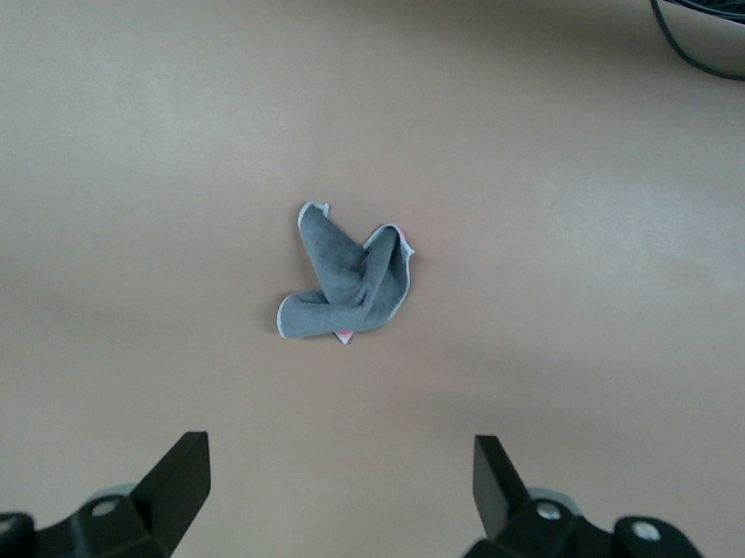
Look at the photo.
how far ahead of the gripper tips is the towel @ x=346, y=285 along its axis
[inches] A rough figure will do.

That'd be 14 in.

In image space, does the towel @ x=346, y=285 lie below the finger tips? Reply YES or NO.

NO.

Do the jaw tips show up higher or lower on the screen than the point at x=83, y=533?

The jaw tips are higher in the picture.

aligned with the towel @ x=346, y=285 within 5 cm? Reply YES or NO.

YES.

